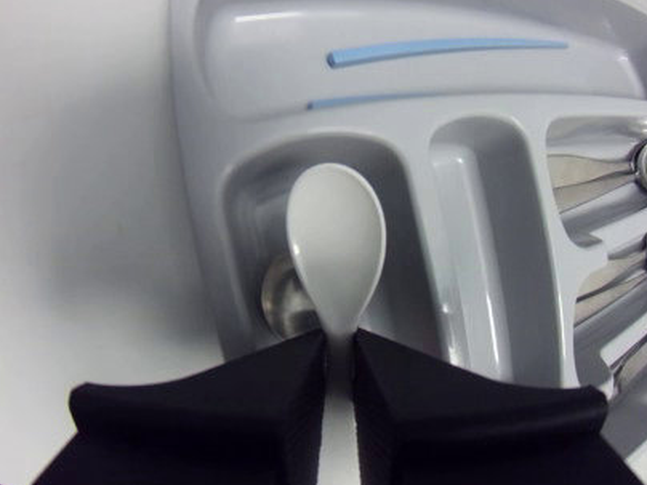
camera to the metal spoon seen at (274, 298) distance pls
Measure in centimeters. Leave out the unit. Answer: 10.9
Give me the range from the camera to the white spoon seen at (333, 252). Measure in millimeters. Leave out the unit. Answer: 98
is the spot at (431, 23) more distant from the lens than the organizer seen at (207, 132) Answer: yep
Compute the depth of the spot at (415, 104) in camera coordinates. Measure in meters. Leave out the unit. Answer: 0.109
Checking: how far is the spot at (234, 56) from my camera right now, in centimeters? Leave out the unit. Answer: 13.7
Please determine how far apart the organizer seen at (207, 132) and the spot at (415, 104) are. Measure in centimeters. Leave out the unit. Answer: 6.6
